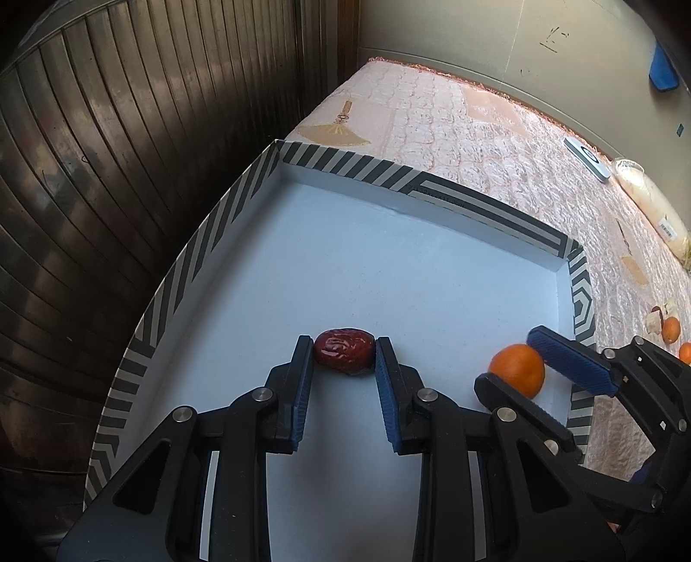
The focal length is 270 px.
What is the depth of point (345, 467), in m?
0.101
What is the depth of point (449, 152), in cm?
21.6
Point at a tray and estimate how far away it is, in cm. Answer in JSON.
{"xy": [320, 238], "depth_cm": 15.8}
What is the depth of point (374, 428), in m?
0.110
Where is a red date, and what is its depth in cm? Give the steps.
Location: (346, 350)
Edge pixels: (343, 328), (343, 372)
Span in pixels = 372 − 328 = 44 px
Real span ≈ 1.9 cm
Depth = focal length × real span ÷ span in pixels = 270 × 1.9 ÷ 44 = 11.7 cm
